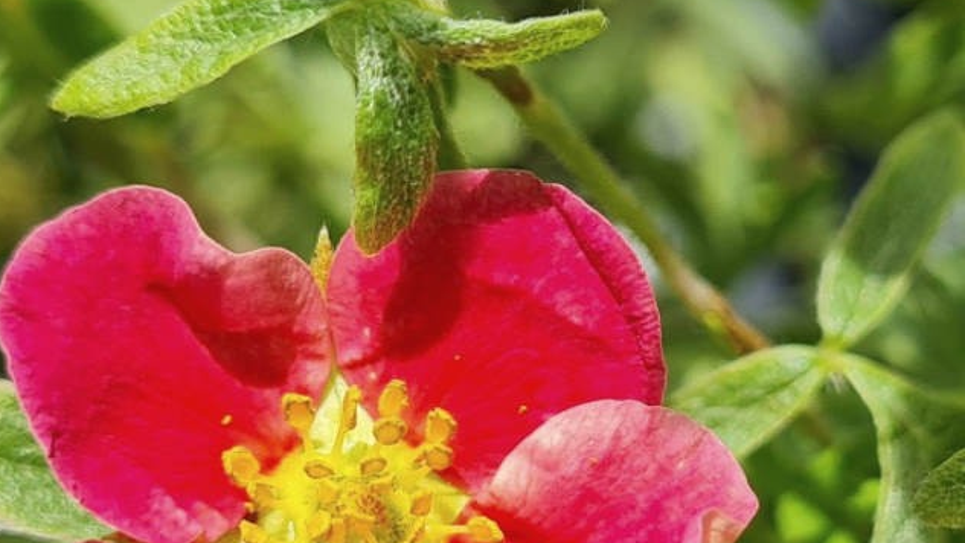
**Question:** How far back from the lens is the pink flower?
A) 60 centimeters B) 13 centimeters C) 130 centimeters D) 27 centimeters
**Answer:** B)

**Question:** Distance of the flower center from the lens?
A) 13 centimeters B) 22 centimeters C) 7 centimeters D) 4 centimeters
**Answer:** A)

